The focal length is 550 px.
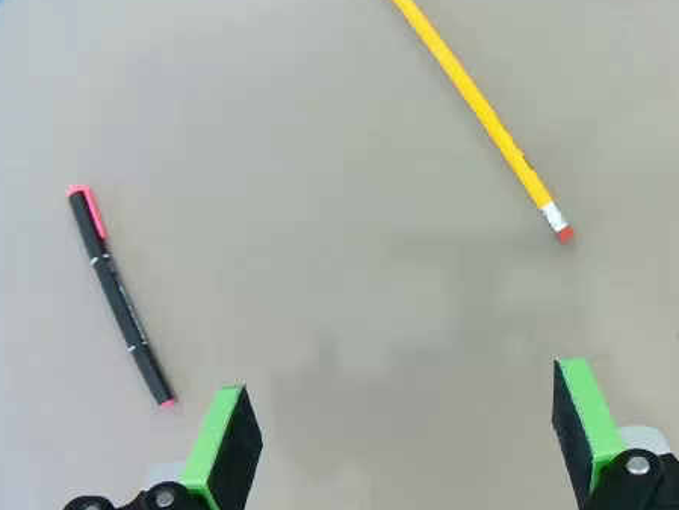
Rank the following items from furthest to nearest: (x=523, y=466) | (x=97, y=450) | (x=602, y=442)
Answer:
(x=97, y=450)
(x=523, y=466)
(x=602, y=442)

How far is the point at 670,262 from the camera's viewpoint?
0.720 ft

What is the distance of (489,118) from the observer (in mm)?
240

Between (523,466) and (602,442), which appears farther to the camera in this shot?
(523,466)

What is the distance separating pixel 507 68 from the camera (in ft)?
0.80

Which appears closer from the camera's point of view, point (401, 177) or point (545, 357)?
point (545, 357)

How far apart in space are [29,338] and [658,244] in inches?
14.10

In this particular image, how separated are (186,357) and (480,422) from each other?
0.15 metres

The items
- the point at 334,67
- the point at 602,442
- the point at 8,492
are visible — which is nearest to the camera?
the point at 602,442

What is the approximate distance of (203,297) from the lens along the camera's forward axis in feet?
0.91

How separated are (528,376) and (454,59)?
0.15m

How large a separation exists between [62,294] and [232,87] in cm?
15.8

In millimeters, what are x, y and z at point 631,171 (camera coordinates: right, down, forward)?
(134, -38, 226)

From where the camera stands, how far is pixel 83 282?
0.976ft

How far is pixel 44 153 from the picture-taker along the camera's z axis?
0.31 meters

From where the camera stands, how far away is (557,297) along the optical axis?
0.23 metres

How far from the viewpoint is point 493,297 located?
0.24 m

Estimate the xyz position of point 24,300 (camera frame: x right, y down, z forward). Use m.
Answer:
(-0.201, 0.030, 0.310)

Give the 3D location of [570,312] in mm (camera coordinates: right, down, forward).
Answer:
(103, 27, 231)

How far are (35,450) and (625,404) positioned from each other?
343 millimetres

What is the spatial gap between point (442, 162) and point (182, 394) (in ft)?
0.58

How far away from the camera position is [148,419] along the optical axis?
28.2 cm
